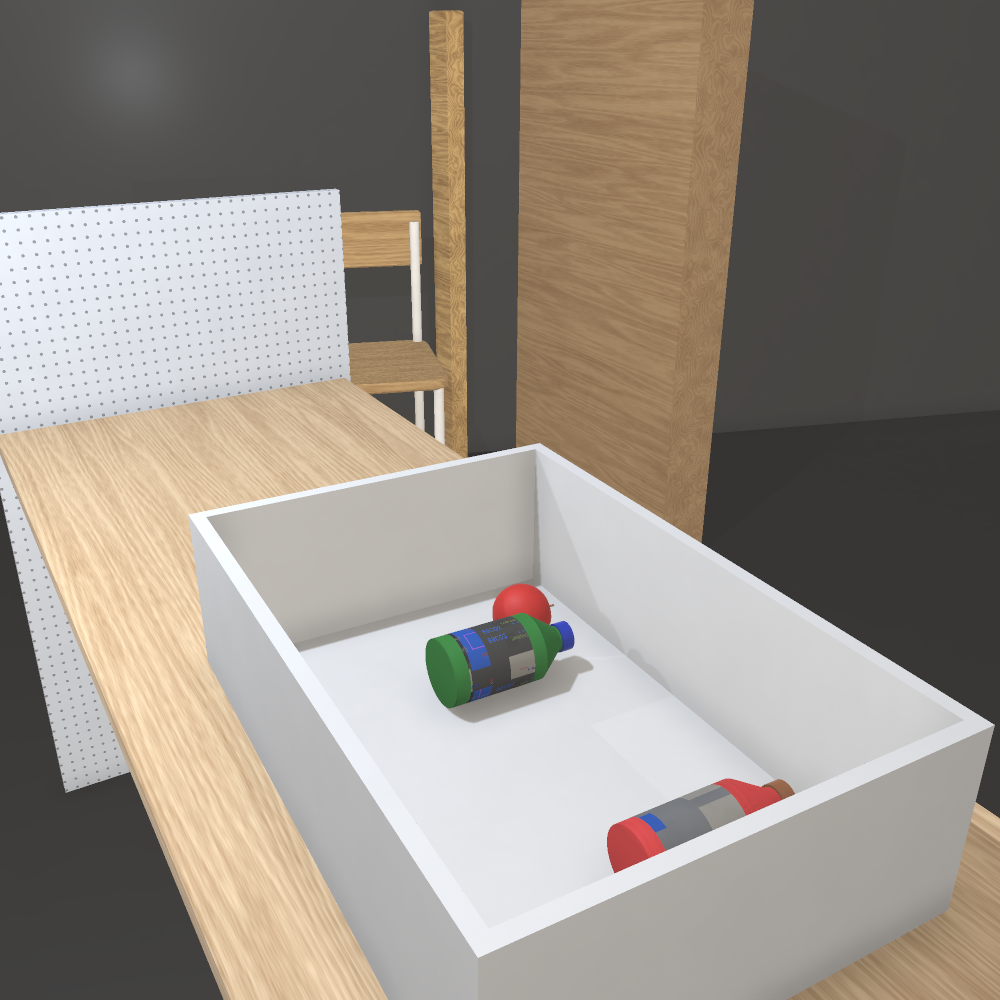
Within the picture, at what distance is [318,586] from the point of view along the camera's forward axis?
3.557 ft

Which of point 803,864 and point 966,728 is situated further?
point 966,728

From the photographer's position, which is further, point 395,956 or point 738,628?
point 738,628

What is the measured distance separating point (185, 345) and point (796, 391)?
8.406 feet

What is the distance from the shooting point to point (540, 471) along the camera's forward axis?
3.802ft

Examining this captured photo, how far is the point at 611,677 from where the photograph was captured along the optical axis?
104.0cm

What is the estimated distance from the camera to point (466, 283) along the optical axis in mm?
3303

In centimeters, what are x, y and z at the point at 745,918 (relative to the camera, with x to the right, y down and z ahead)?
(15.2, 25.9, 63.3)

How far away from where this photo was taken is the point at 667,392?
2.61 m

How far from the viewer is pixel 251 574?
1040 millimetres

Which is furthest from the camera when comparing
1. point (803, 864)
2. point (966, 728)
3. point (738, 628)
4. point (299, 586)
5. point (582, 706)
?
point (299, 586)

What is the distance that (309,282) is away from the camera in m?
1.84

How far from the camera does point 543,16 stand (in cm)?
272.6

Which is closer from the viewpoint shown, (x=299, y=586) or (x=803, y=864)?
(x=803, y=864)

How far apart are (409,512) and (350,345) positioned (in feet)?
6.85

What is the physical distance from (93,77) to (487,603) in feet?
7.79

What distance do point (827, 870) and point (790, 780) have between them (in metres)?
0.22

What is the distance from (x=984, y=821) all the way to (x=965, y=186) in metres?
3.26

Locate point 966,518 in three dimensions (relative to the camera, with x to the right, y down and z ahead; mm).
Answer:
(1407, 56, 3087)

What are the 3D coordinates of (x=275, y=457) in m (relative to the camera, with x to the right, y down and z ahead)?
(-0.347, -0.066, 1.580)

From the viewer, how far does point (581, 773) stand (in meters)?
0.91

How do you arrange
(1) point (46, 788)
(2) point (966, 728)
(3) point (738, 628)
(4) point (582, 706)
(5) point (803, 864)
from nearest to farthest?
(5) point (803, 864), (2) point (966, 728), (3) point (738, 628), (4) point (582, 706), (1) point (46, 788)

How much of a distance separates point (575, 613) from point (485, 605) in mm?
103
